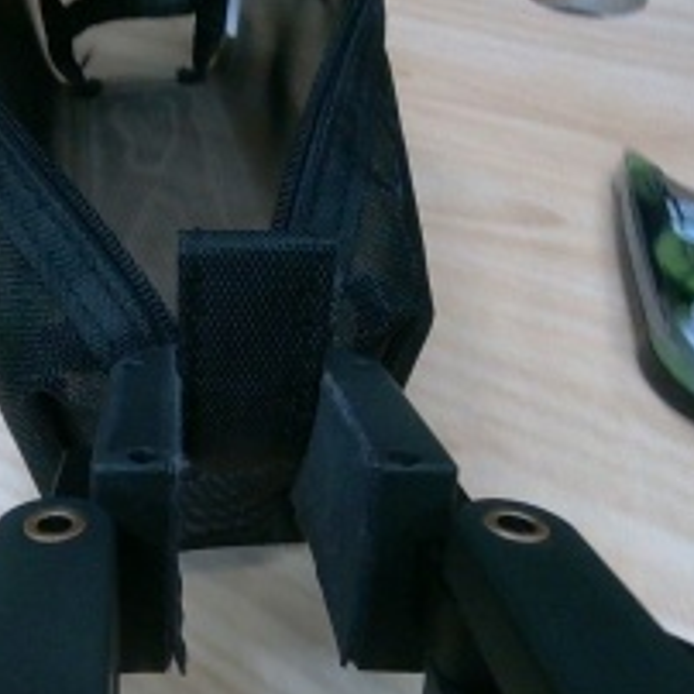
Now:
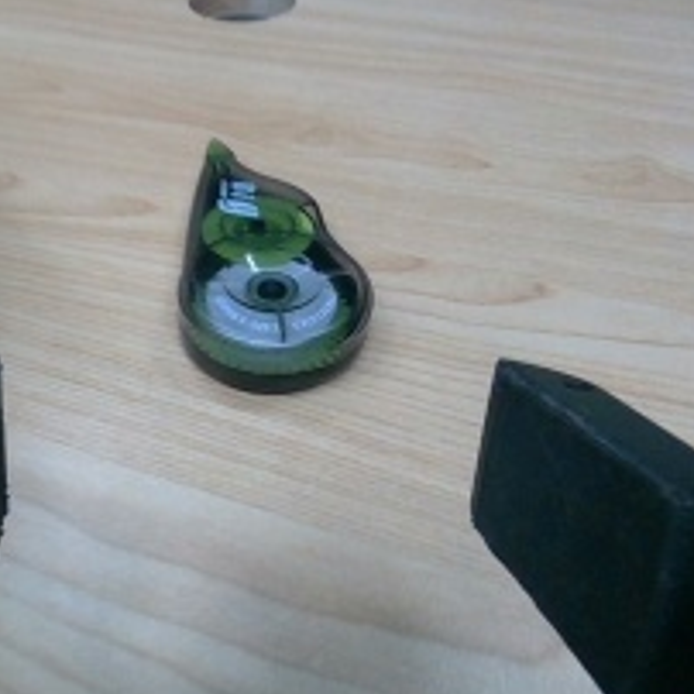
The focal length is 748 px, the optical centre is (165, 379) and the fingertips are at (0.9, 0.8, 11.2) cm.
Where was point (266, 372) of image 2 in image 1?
out of view
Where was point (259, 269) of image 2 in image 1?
out of view
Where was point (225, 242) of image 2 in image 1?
out of view
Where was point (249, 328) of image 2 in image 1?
out of view
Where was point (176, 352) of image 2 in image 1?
[638, 386]
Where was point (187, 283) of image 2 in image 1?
[656, 313]
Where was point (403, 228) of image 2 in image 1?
out of view
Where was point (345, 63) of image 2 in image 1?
out of view
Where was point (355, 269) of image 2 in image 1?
out of view
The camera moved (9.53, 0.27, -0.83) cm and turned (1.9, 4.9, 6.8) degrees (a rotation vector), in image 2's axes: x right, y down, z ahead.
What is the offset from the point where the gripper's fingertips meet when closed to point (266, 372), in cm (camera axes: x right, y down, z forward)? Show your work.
In image 1: out of view, so can't triangulate
Estimated depth: about 17.8 cm
Right of the camera = (x - centre x) * depth / focal length = (266 - 165) * 17.8 / 748 = 2.4 cm
Down from the camera = (y - centre y) * depth / focal length = (372 - 379) * 17.8 / 748 = -0.2 cm
From the fingertips = (right, down, depth) - fingertips = (2.4, -0.2, 17.8) - (0.9, 0.8, 11.2) = (1.5, -1.0, 6.6) cm
Is that point where the fingertips would close? no
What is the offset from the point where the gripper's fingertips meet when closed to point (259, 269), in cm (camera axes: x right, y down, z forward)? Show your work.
In image 1: out of view, so can't triangulate
Estimated depth: about 19.3 cm
Right of the camera = (x - centre x) * depth / focal length = (259 - 165) * 19.3 / 748 = 2.4 cm
Down from the camera = (y - centre y) * depth / focal length = (269 - 379) * 19.3 / 748 = -2.8 cm
From the fingertips = (right, down, depth) - fingertips = (2.4, -2.8, 19.3) - (0.9, 0.8, 11.2) = (1.5, -3.6, 8.1) cm
Is that point where the fingertips would close? no
